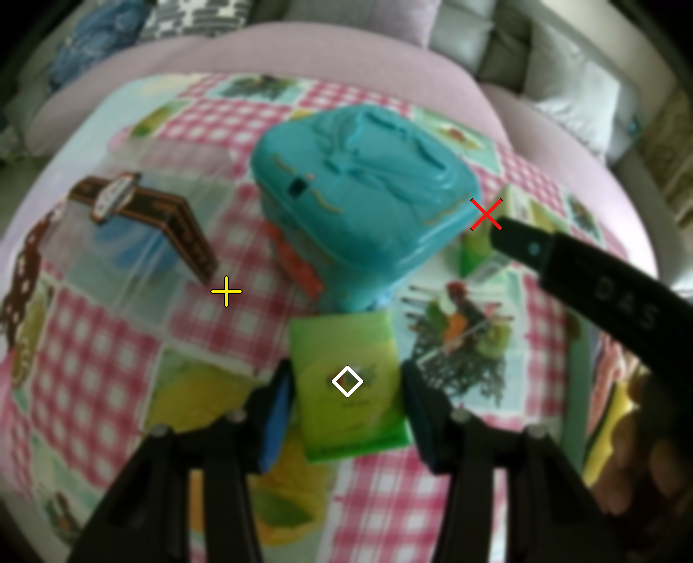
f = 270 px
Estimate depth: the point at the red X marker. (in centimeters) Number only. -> 15.6
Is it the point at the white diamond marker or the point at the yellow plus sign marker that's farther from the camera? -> point at the yellow plus sign marker
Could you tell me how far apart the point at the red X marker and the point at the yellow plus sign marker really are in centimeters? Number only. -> 17.4
